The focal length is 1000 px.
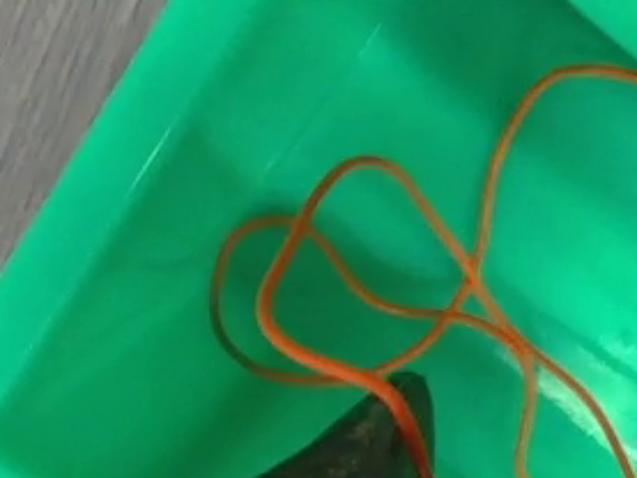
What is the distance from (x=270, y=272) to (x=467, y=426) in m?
0.054

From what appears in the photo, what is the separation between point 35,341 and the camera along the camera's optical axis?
5.92 inches

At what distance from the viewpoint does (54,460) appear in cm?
16.1

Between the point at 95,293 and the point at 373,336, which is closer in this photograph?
the point at 95,293

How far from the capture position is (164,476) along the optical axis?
17.1cm

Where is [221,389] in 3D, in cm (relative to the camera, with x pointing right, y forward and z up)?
(-1.7, 19.9, -2.9)

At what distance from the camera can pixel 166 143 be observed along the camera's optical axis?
13.9 cm

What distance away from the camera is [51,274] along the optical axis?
0.148 meters

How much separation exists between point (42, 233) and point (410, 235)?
0.083m

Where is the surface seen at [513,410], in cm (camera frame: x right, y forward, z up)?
(4.2, 21.1, -3.7)

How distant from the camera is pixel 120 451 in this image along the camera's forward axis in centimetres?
16.9

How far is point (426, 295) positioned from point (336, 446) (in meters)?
0.099

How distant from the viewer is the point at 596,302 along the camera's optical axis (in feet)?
0.658

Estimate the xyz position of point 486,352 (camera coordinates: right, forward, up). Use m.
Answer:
(0.036, 0.210, -0.024)

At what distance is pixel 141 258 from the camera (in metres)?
0.162

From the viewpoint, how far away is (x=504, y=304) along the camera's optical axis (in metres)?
0.207

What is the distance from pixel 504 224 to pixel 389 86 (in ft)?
0.118

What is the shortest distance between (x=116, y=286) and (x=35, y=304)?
1.4cm
